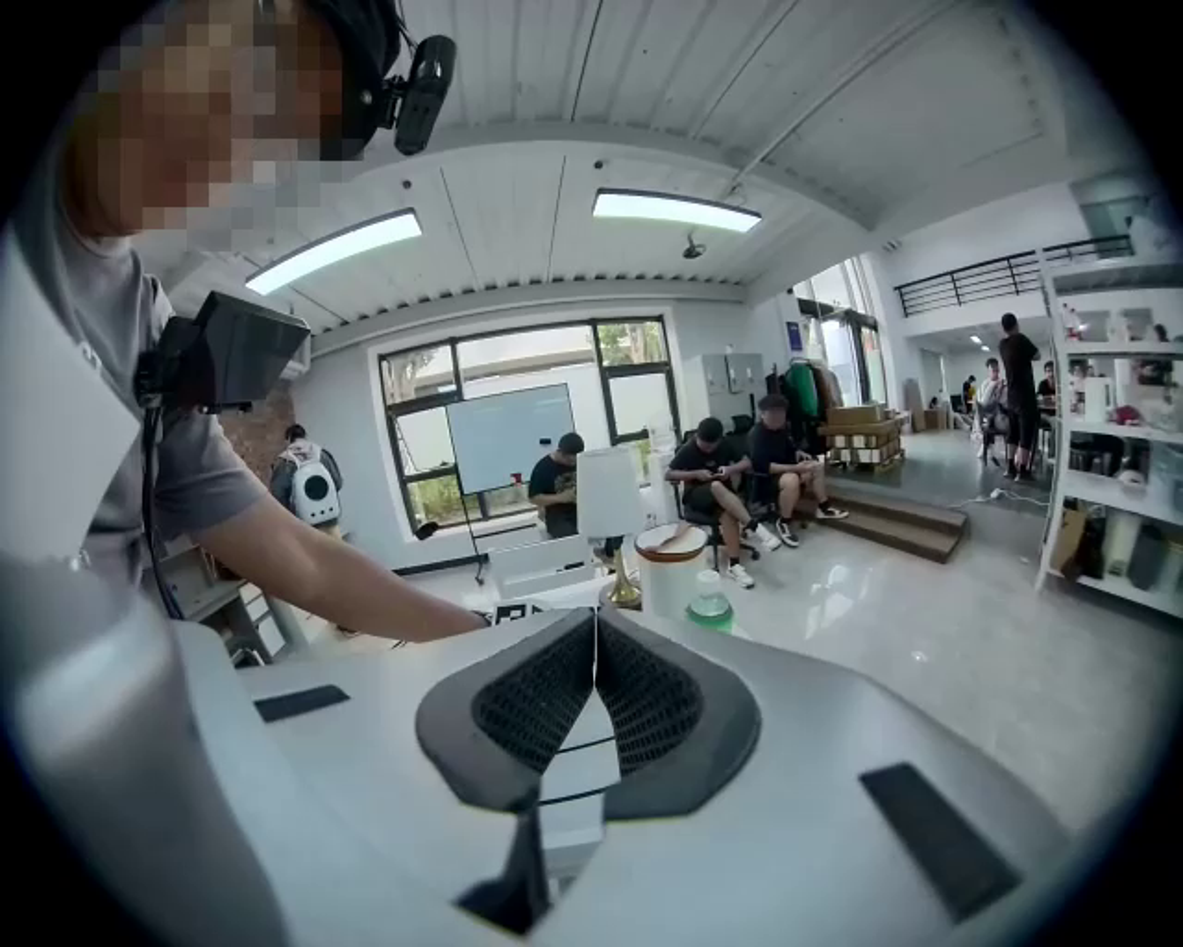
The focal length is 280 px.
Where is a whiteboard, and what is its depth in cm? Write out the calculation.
Position in the image: (500, 431)
Edge pixels: (453, 449), (571, 428)
Span in pixels = sqrt((571 - 453)**2 + (449 - 428)**2) = 120 px
True span ~ 116.4 cm
Depth = focal length * true span / span in pixels = 280 * 116.4 / 120 = 271.6 cm
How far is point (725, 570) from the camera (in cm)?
204.8
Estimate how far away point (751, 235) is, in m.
2.049
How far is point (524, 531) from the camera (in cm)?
301.9
